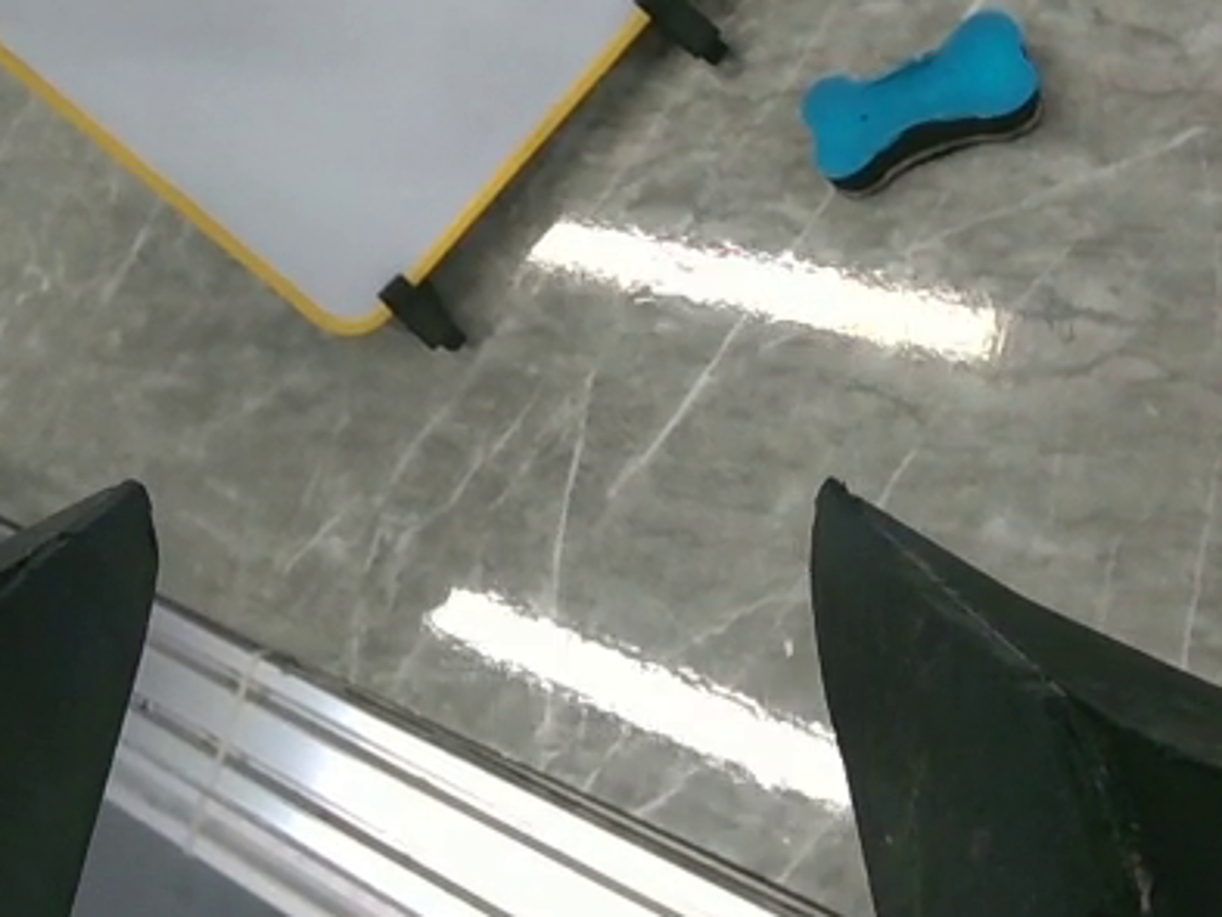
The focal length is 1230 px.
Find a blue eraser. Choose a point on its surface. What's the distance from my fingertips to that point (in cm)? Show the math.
Where the fingertips would meet: at (476, 518), depth ≈ 14.9 cm
Blue eraser: at (968, 91), depth ≈ 38.5 cm
Ahead = object depth - fingertip depth = 38.5 - 14.9 = 23.6 cm
Right of the fingertips ≈ 14.7 cm
Down from the fingertips ≈ -10.5 cm
Straight-line distance = √(ahead² + right² + down²) = √(23.6² + 14.7² + (-10.5)²) = 29.7 cm
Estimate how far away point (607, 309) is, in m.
0.46
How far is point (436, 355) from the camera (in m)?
0.50
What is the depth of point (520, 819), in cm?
44.3
